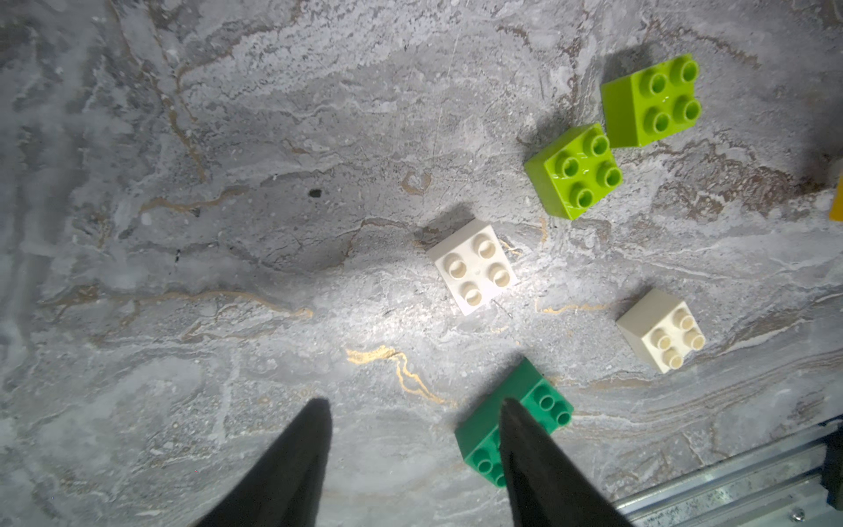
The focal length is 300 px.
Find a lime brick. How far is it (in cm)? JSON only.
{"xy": [651, 106], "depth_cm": 13.9}
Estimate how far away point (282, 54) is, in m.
0.129
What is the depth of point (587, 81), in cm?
15.1
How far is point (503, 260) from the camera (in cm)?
14.4
